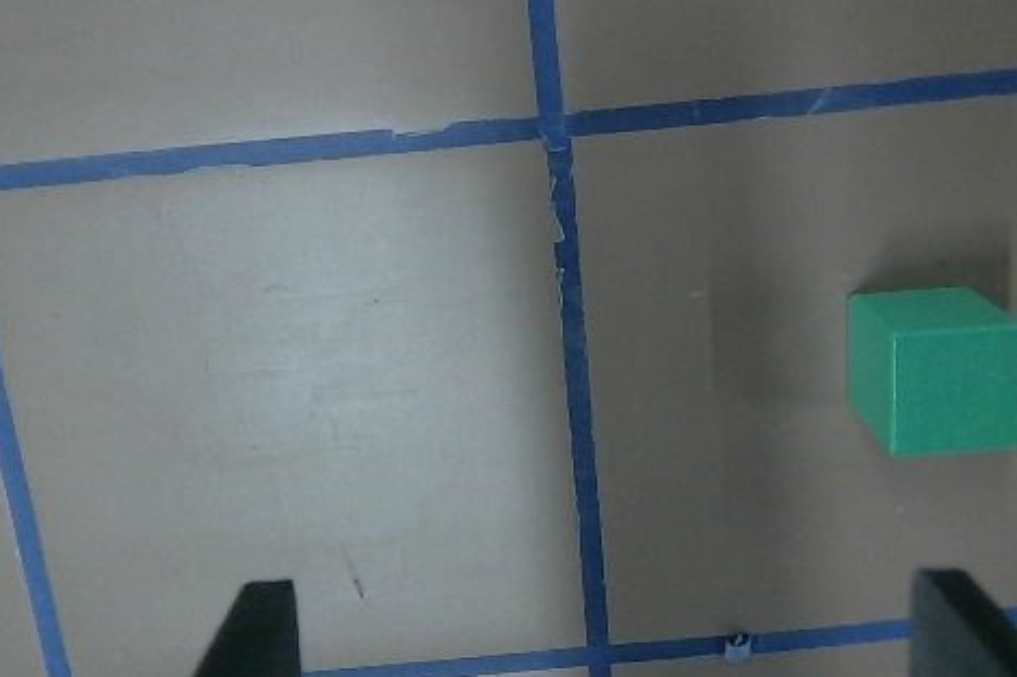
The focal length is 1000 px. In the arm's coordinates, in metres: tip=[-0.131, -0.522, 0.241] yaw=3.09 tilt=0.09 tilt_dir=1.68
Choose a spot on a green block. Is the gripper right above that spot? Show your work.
Green block: pixel (938, 357)
Where the gripper would land: (544, 258)
Offset right in the image ~ 0.140 m
Offset up in the image ~ -0.030 m
Image right, in the arm's axes = (cos(yaw), sin(yaw)) = (cos(3.09), sin(3.09)) = (-0.999, 0.052)
Image up, in the arm's axes = (-sin(yaw), cos(yaw)) = (-0.052, -0.999)
Move = offset right * image right + offset up * image up = 0.140 * (-0.999, 0.052) + (-0.030) * (-0.052, -0.999) = (-0.138, 0.037) m
Target = tip + move = (-0.131, -0.522) + (-0.138, 0.037) = (-0.269, -0.485) m
Distance to move = sqrt((-0.138)**2 + 0.037**2) = 0.143 m
Lined up (within 0.02 m)? 0.143 >= 0.02, so no
